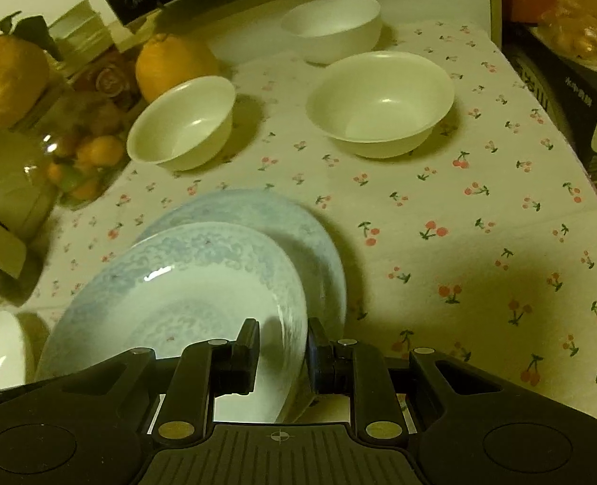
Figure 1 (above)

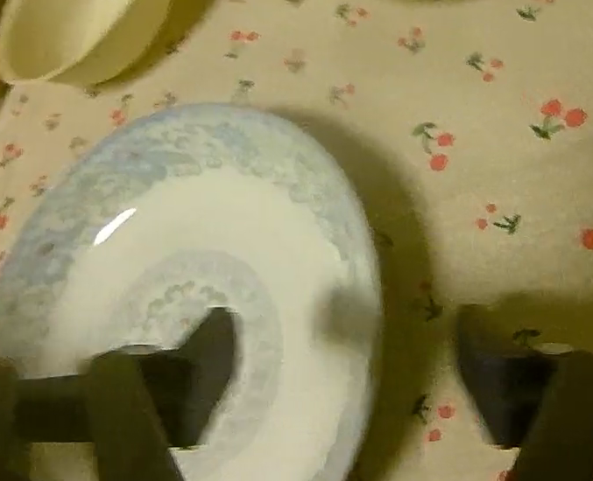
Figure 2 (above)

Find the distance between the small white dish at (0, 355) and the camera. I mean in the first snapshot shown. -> 0.261m
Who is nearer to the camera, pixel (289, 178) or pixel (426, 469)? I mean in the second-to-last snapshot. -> pixel (426, 469)
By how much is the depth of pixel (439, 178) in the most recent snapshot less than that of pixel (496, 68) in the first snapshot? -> 0.066m
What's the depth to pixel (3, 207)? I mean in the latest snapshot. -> 0.319m
